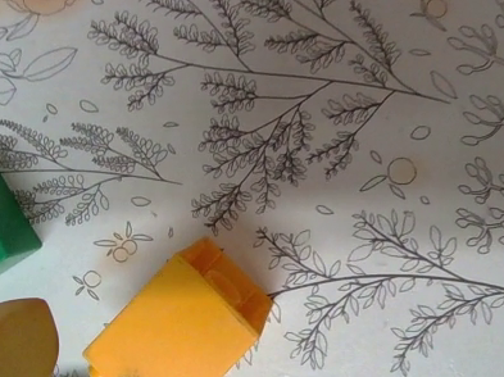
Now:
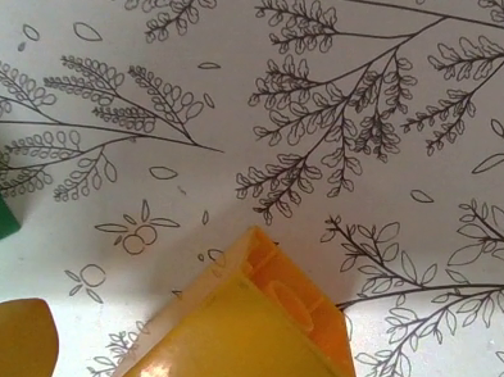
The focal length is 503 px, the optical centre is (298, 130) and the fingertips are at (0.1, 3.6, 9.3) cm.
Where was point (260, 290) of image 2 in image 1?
[193, 268]
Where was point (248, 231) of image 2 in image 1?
[199, 240]
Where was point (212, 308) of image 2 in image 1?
[160, 281]
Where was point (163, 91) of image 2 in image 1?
[140, 144]
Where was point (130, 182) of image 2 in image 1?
[118, 209]
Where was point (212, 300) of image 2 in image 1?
[158, 275]
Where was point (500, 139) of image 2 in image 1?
[378, 165]
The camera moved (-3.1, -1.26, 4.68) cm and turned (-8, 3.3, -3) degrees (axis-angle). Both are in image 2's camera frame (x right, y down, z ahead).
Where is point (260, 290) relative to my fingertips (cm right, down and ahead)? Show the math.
In image 1: (193, 268)
Lens distortion: small
Corrected for the turn = (193, 268) rotated by (8, -3.3, 3) degrees = (160, 190)
Shift in x = 160 - 260 = -100 px
Pixels from centre = 160 - 298 = -138 px
Depth = (focal length * move right - pixels from centre * move ahead) / shift = (503 * (-3.1) - (-138) * 4.68) / (-100) = (-1559.3 - (-645.84)) / (-100) = -913.46 / (-100) = 9.1 cm
Right of the camera = (x - centre x) * depth / focal length = (260 - 298) * 9.1 / 503 = -0.7 cm
Down from the camera = (y - centre y) * depth / focal length = (290 - 130) * 9.1 / 503 = 2.9 cm
Offset = (right, down, depth) - fingertips = (-0.7, 2.9, 9.1) - (0.1, 3.6, 9.3) = (-0.8, -0.7, -0.2) cm
Would the fingertips close on that exact spot? yes
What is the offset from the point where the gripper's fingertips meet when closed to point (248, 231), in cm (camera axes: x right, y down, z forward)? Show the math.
In image 1: (199, 240)
Lens distortion: small
Corrected for the turn = (199, 240) rotated by (8, -3.3, 3) degrees = (167, 163)
Shift in x = 167 - 248 = -81 px
Pixels from centre = 167 - 298 = -131 px
Depth = (focal length * move right - pixels from centre * move ahead) / shift = (503 * (-3.1) - (-131) * 4.68) / (-81) = (-1559.3 - (-613.08)) / (-81) = -946.22 / (-81) = 11.7 cm
Right of the camera = (x - centre x) * depth / focal length = (248 - 298) * 11.7 / 503 = -1.2 cm
Down from the camera = (y - centre y) * depth / focal length = (231 - 130) * 11.7 / 503 = 2.3 cm
Offset = (right, down, depth) - fingertips = (-1.2, 2.3, 11.7) - (0.1, 3.6, 9.3) = (-1.3, -1.3, 2.4) cm
Would the fingertips close on that exact spot? no
